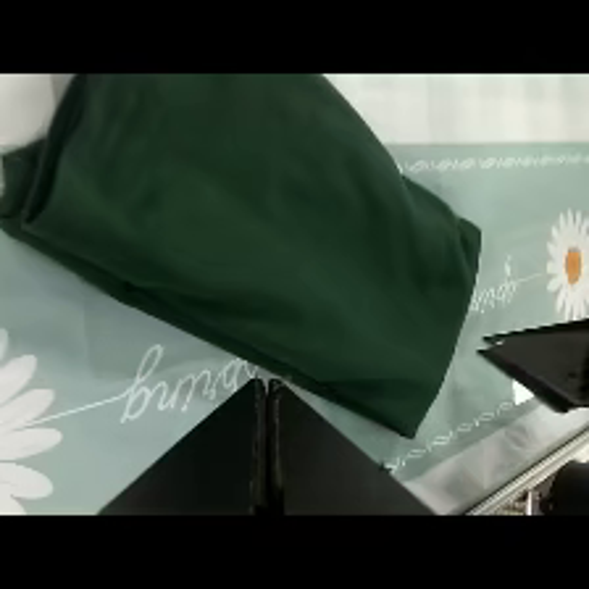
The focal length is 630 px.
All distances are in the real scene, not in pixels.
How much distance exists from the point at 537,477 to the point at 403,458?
20.7 cm

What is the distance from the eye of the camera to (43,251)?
302mm

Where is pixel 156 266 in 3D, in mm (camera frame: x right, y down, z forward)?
(-62, -20, 330)

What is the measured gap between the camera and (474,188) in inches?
21.11

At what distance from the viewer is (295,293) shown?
38.7 cm

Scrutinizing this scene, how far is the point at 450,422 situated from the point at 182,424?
0.26m

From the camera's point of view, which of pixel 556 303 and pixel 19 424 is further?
pixel 556 303

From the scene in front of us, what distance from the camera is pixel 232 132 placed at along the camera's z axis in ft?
1.20

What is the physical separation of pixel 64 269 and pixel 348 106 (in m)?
0.22

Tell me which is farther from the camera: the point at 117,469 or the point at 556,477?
the point at 556,477

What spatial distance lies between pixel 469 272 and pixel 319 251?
6.52 inches

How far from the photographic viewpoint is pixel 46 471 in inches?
12.00

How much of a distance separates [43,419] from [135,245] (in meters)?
0.10

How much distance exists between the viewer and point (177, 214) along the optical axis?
1.113 ft

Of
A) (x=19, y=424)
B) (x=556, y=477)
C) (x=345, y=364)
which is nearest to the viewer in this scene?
(x=19, y=424)

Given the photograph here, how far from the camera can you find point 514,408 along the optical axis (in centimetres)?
58.5

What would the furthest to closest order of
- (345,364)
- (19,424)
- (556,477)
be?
(556,477)
(345,364)
(19,424)

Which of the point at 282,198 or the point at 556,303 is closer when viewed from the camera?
the point at 282,198

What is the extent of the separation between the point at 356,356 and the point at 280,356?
60mm

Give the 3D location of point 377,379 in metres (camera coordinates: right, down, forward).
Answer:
(0.072, 0.053, 0.442)

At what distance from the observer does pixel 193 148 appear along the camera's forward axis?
1.147 feet

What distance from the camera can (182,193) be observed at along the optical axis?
34.3 cm

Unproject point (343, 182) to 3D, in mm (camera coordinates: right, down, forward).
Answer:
(45, -81, 418)
